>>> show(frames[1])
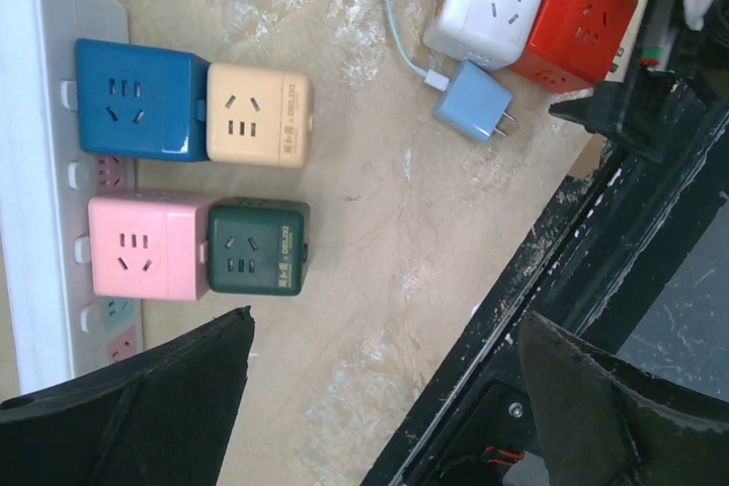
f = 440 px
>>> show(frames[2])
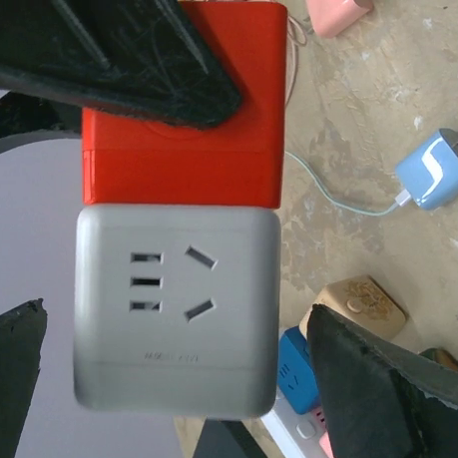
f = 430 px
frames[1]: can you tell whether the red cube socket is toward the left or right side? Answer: Right
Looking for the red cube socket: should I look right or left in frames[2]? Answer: Left
